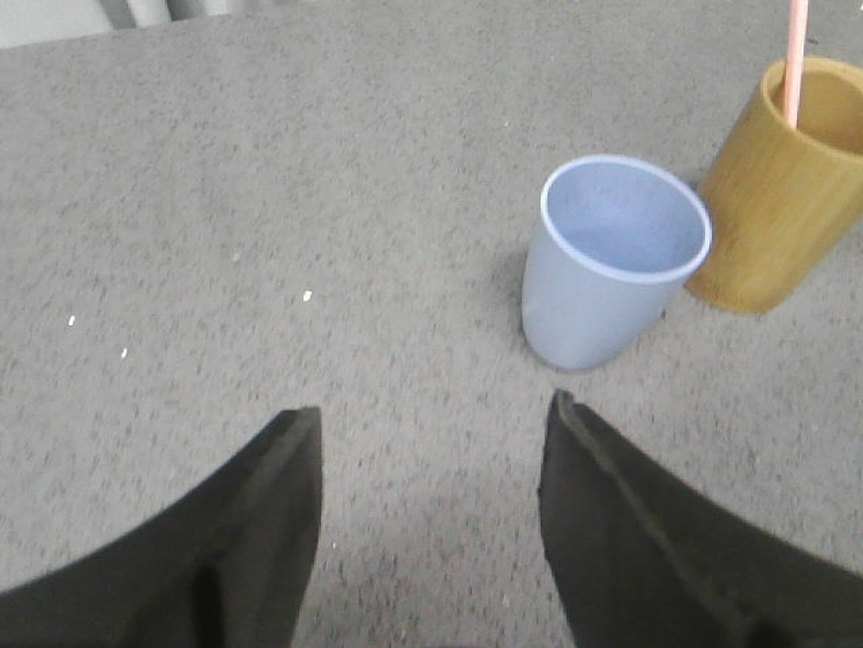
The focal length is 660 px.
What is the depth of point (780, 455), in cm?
35.5
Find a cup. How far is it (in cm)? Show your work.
Position in the image: (622, 235)
Edge pixels: (593, 365), (638, 160)
Span in pixels = sqrt((638 - 593)**2 + (365 - 160)**2) = 210 px
Actual span ~ 10.9 cm
Distance from the camera = focal length * actual span / span in pixels = 660 * 10.9 / 210 = 34.3 cm
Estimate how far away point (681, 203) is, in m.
0.32
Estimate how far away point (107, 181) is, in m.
0.43
